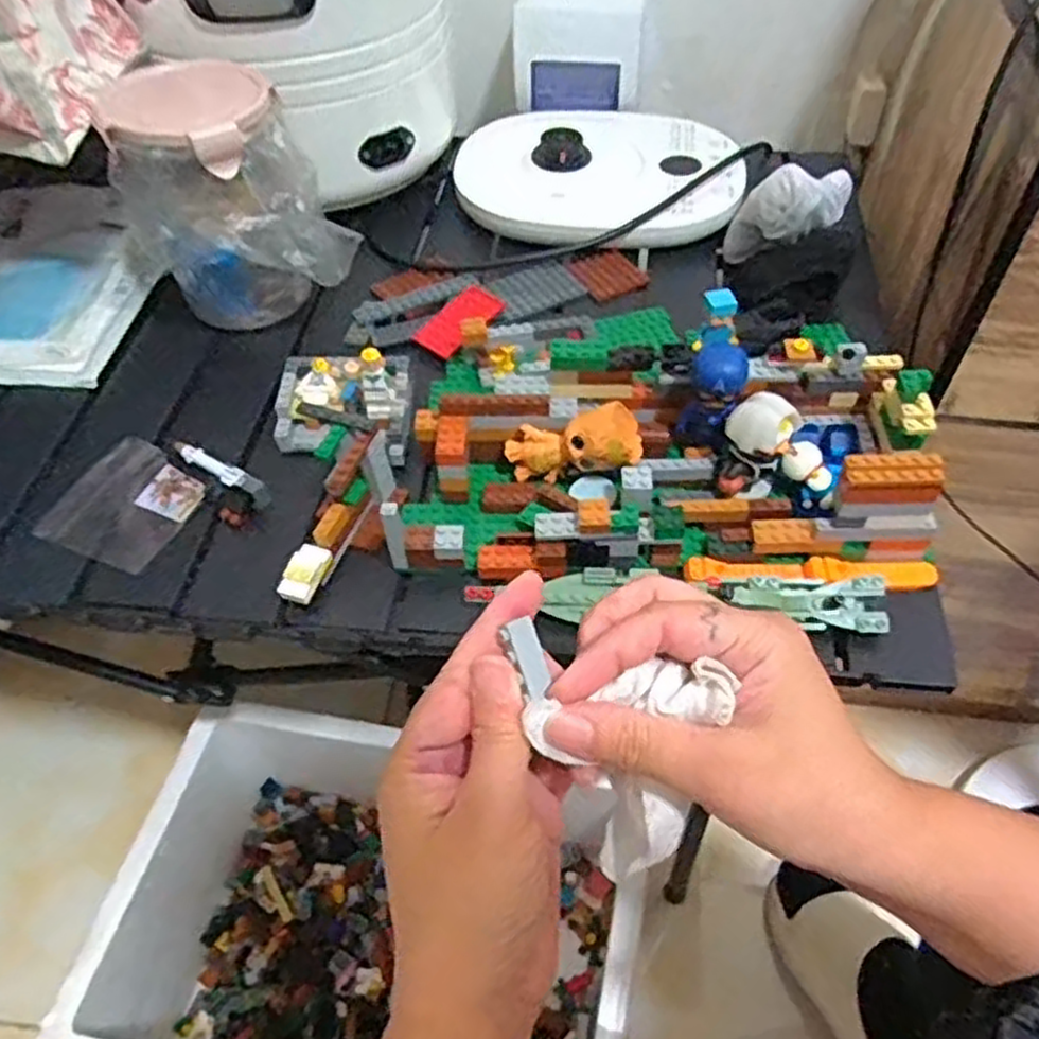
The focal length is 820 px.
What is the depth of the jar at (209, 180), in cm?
55.7
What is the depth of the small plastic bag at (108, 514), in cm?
49.5
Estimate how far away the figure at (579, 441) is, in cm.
47.9
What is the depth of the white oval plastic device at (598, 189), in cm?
68.7
